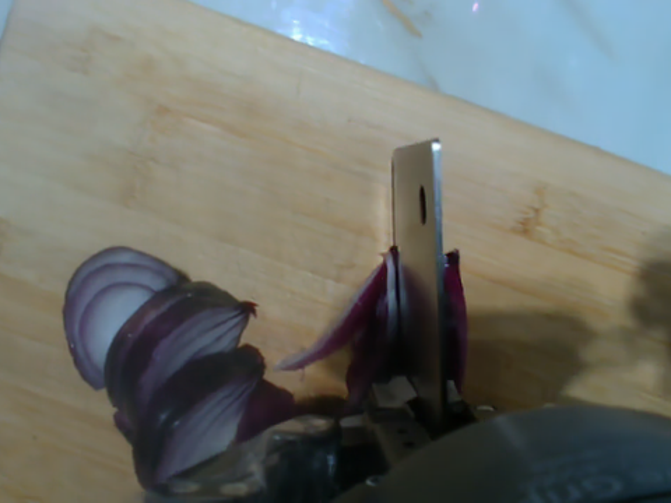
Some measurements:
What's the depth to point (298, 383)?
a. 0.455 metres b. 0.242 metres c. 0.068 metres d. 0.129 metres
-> b.
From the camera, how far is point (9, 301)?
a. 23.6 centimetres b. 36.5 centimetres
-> a.
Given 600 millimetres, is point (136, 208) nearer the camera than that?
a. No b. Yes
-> b.
